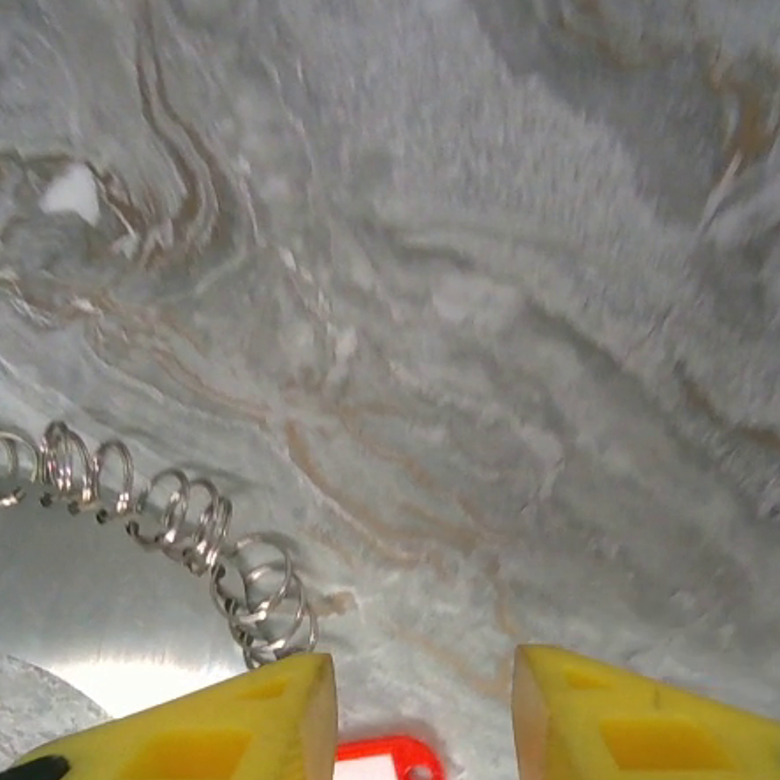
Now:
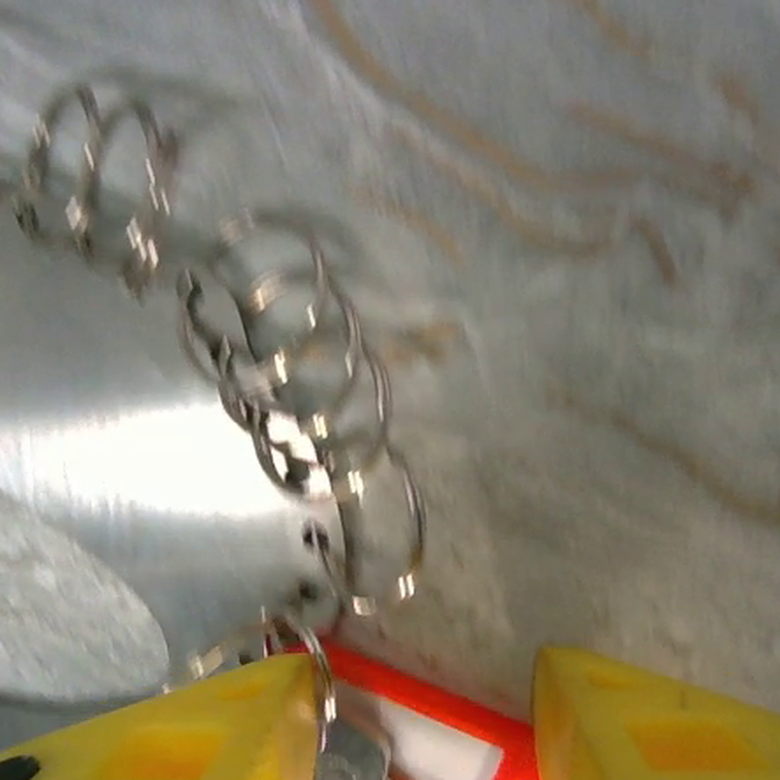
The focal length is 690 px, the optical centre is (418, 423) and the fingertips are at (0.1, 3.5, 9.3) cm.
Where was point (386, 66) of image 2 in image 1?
[325, 479]
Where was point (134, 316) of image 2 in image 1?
[185, 582]
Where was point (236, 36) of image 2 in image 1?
[257, 457]
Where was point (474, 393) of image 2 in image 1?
[357, 628]
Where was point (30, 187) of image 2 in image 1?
[136, 513]
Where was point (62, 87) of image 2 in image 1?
[164, 468]
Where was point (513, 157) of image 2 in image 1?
[378, 521]
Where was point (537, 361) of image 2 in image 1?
[387, 615]
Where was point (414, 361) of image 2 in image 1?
[329, 612]
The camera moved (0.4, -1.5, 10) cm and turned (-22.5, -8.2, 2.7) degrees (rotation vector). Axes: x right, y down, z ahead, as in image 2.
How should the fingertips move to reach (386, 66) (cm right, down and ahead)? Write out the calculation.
Match in image 1: (325, 479)
Lens distortion: small
Corrected for the turn = (325, 479) rotated by (22.5, 8.2, -2.7) degrees = (420, 203)
Parallax in y = 203 - 66 = 137 px
Pixels from centre = 203 - 423 = -220 px
Depth = (focal length × move down - pixels from centre × move ahead) / parallax = (690 × (-1.5) - (-220) × 10) / 137 = (-1035 - (-2200)) / 137 = 1165 / 137 = 8.5 cm
Right of the camera = (x - centre x) × depth / focal length = (386 - 418) × 8.5 / 690 = -0.4 cm
Down from the camera = (y - centre y) × depth / focal length = (66 - 423) × 8.5 / 690 = -4.4 cm
Offset = (right, down, depth) - fingertips = (-0.4, -4.4, 8.5) - (0.1, 3.5, 9.3) = (-0.5, -7.9, -0.8) cm
Is that point where the fingertips would close? no
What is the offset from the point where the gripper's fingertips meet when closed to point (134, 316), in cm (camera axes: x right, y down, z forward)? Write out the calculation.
Match in image 1: (185, 582)
Lens distortion: small
Corrected for the turn = (185, 582) rotated by (22.5, 8.2, -2.7) degrees = (295, 314)
Parallax in x = 295 - 134 = 161 px
Pixels from centre = 295 - 418 = -123 px
Depth = (focal length × move right - pixels from centre × move ahead) / parallax = (690 × 0.4 - (-123) × 10) / 161 = (276 - (-1230)) / 161 = 1506 / 161 = 9.4 cm
Right of the camera = (x - centre x) × depth / focal length = (134 - 418) × 9.4 / 690 = -3.9 cm
Down from the camera = (y - centre y) × depth / focal length = (316 - 423) × 9.4 / 690 = -1.5 cm
Offset = (right, down, depth) - fingertips = (-3.9, -1.5, 9.4) - (0.1, 3.5, 9.3) = (-4.0, -5.0, 0.1) cm
Is that point where the fingertips would close? no
